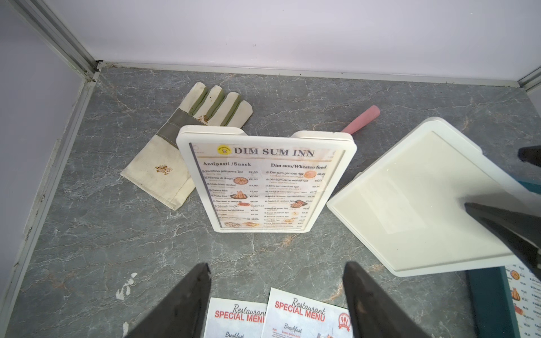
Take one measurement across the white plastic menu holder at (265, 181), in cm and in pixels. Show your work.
True size: about 16.7 cm
Opposite edges: (192, 178), (336, 184)
Size in the image = sqrt((336 - 192)^2 + (184 - 178)^2) = 144 px
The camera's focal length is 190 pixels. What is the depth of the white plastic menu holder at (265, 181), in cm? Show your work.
Depth = focal length * true size / size in the image = 190 * 16.7 / 144 = 22.0 cm
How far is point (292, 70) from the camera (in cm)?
49.0
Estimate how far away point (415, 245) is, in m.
0.27
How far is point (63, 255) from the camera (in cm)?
30.9
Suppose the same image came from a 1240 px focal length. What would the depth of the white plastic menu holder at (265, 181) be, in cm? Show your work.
Depth = focal length * true size / size in the image = 1240 * 16.7 / 144 = 143.8 cm
